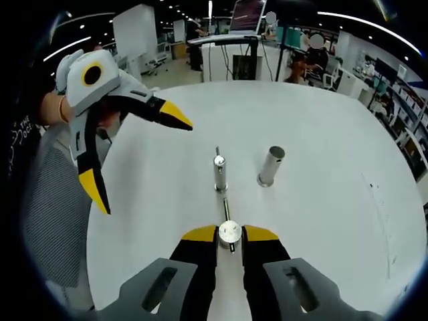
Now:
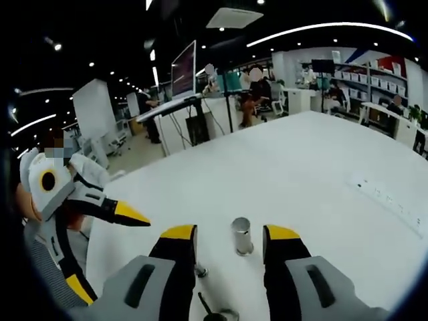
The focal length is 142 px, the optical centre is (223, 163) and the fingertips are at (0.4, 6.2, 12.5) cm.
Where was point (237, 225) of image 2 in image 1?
[272, 152]
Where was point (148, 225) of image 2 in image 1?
[189, 129]
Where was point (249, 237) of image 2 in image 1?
[277, 169]
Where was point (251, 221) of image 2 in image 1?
[285, 153]
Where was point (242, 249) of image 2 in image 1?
[263, 180]
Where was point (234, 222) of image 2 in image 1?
[270, 149]
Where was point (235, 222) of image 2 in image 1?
[270, 149]
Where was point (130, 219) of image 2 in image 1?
[173, 119]
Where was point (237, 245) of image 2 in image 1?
[261, 173]
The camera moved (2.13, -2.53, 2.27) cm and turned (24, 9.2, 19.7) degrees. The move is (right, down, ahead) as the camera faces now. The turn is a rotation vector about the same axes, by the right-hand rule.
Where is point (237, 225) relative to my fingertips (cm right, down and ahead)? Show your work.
Same point in image 1: (272, 152)
Lens distortion: too large to triangulate
Depth ≈ 13.5 cm
Right of the camera ≈ 1.5 cm
Down from the camera ≈ 6.3 cm
Offset = (right, down, depth) - fingertips = (1.5, 6.3, 13.5) - (0.4, 6.2, 12.5) = (1.1, 0.1, 1.0) cm
Would closing now pinch that exact spot? maybe
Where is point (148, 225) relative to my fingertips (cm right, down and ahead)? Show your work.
Same point in image 1: (189, 129)
Lens distortion: too large to triangulate
Depth ≈ 14.2 cm
Right of the camera ≈ -9.0 cm
Down from the camera ≈ 7.4 cm
Offset = (right, down, depth) - fingertips = (-9.0, 7.4, 14.2) - (0.4, 6.2, 12.5) = (-9.4, 1.2, 1.7) cm
Would closing now pinch that exact spot? no
